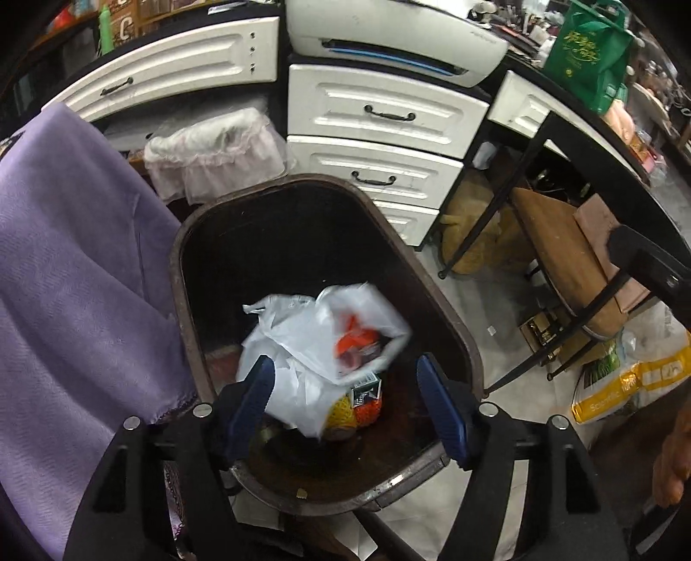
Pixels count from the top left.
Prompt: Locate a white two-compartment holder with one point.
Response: I can't spot any white two-compartment holder.

Prompt: The dark brown trash bin located at (x=441, y=302) closer than point (x=495, y=115)?
Response: Yes.

Prompt: what depth is point (x=232, y=193) at
Measure in cm.
Response: About 24.6 centimeters.

